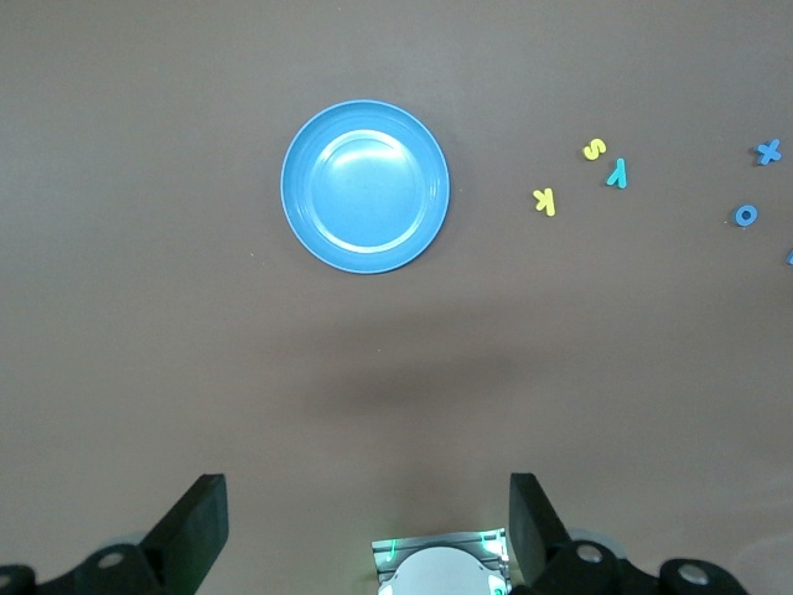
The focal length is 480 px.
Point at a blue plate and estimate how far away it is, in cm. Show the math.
Location: (364, 174)
Edges: (365, 101), (365, 273)
Size in pixels = 273 - 101 = 172 px
Physical size ≈ 19.7 cm
Depth = focal length · physical size / size in pixels = 480 · 19.7 / 172 = 55.0 cm
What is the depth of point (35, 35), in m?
0.549
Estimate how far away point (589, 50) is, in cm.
54.1
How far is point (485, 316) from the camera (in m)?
0.613
